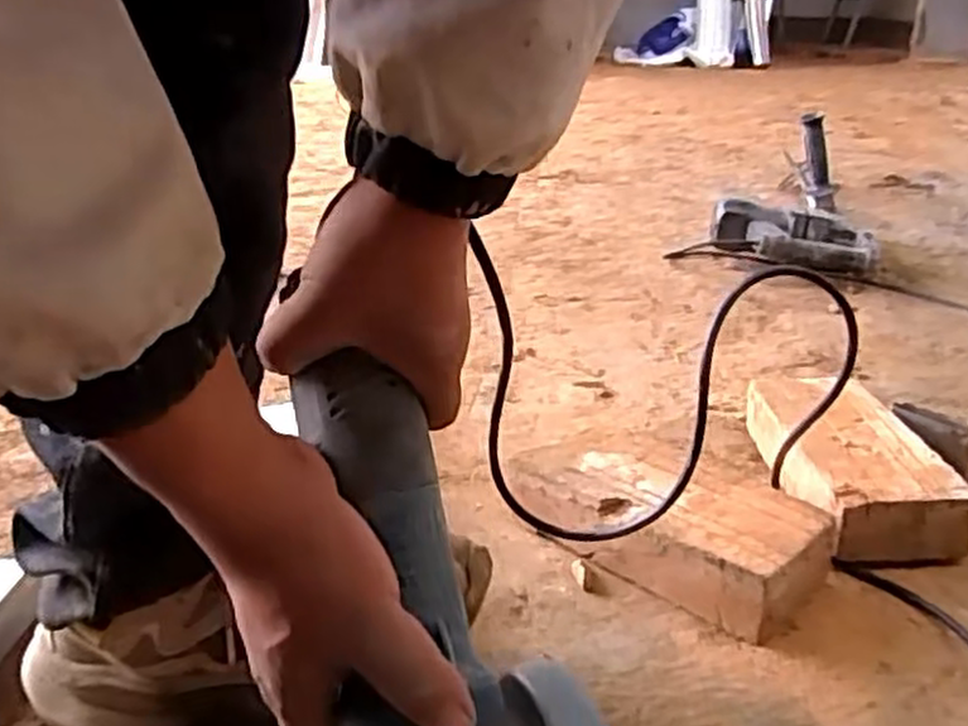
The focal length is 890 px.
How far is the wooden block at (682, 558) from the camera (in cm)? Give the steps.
Edge pixels: (518, 457), (808, 602)
Physical size ≈ 25.0 cm
Apparent size = √((808 - 518)² + (602 - 457)²) = 324 px
Distance from the camera = focal length · physical size / apparent size = 890 · 25.0 / 324 = 68.7 cm
